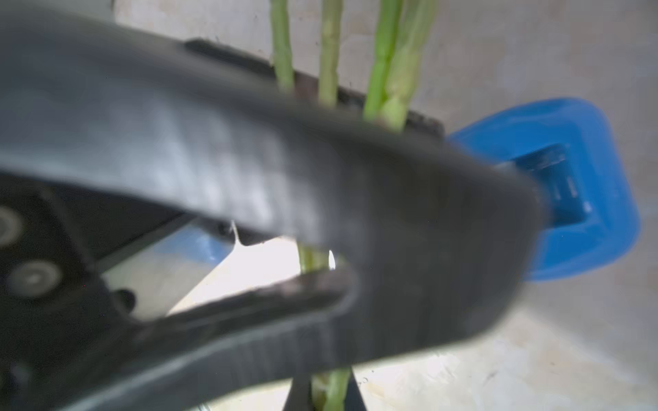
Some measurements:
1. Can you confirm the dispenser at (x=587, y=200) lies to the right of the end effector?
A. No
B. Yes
B
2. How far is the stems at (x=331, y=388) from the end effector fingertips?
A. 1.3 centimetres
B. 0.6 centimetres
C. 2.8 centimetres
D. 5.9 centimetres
C
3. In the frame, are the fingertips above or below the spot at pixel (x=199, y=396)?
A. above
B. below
A
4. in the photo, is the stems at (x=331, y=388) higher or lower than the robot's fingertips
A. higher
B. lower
B
